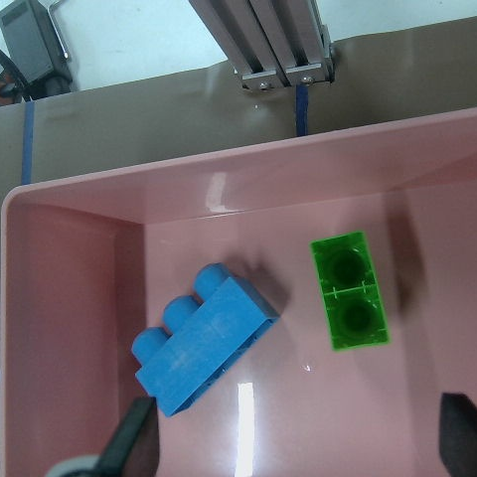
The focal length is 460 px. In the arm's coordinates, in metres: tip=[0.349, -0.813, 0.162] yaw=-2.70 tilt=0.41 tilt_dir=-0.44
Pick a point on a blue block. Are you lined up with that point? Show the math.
Blue block: at (213, 332)
Where the gripper would land: (346, 369)
Gap right in the picture ≈ -0.079 m
Gap up in the picture ≈ 0.026 m
Picture right, in the arm's axes = (cos(yaw), sin(yaw)) = (cos(-2.70), sin(-2.70)) = (-0.904, -0.427)
Picture up, in the arm's axes = (-sin(yaw), cos(yaw)) = (0.427, -0.904)
Move = gap right * picture right + gap up * picture up = -0.079 * (-0.904, -0.427) + 0.026 * (0.427, -0.904) = (0.083, 0.010) m
Target = tip + move = (0.349, -0.813) + (0.083, 0.010) = (0.432, -0.803) m
Length of the move = sqrt(0.083^2 + 0.010^2) = 0.084 m
Lined up (within 0.02 m)? 0.084 >= 0.02, so no
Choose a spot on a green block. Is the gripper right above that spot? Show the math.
Green block: at (347, 278)
Where the gripper would land: (346, 369)
Gap right in the picture ≈ 0.009 m
Gap up in the picture ≈ 0.056 m
Picture right, in the arm's axes = (cos(yaw), sin(yaw)) = (cos(-2.70), sin(-2.70)) = (-0.904, -0.427)
Picture up, in the arm's axes = (-sin(yaw), cos(yaw)) = (0.427, -0.904)
Move = gap right * picture right + gap up * picture up = 0.009 * (-0.904, -0.427) + 0.056 * (0.427, -0.904) = (0.016, -0.054) m
Target = tip + move = (0.349, -0.813) + (0.016, -0.054) = (0.365, -0.867) m
Length of the move = sqrt(0.016^2 + (-0.054)^2) = 0.056 m
Lined up (within 0.02 m)? 0.056 >= 0.02, so no
